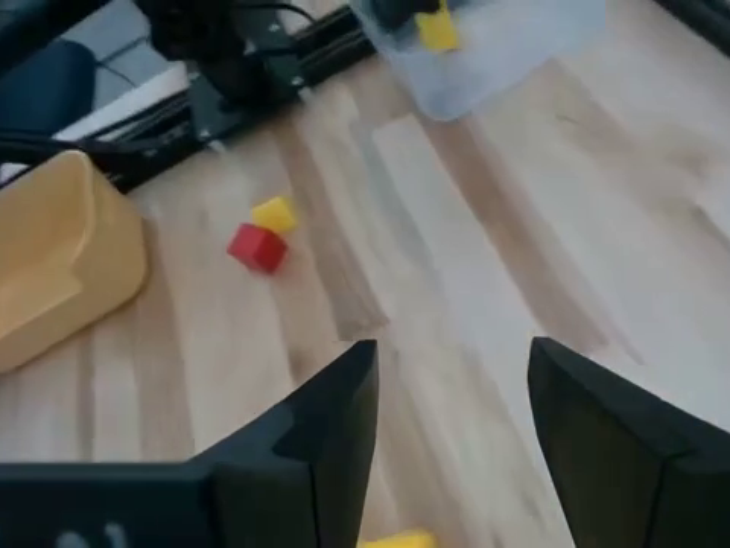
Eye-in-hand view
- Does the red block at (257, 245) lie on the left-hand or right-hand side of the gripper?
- That's left.
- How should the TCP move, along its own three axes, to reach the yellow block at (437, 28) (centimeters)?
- You'd move 1.4 cm right, 11.3 cm up and 41.7 cm forward.
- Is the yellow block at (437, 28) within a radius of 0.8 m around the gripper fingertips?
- Yes.
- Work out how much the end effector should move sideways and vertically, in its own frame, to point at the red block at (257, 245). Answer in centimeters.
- The alignment correction needed for the red block at (257, 245) in gripper coordinates is 13.5 cm left and 6.1 cm down.
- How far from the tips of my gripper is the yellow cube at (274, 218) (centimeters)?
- Approximately 35.0 cm.
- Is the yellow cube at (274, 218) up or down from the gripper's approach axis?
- To aim directly at the yellow cube at (274, 218), the end effector must shift, in its own frame, down.
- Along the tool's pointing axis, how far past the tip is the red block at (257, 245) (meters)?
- 0.288 m forward.
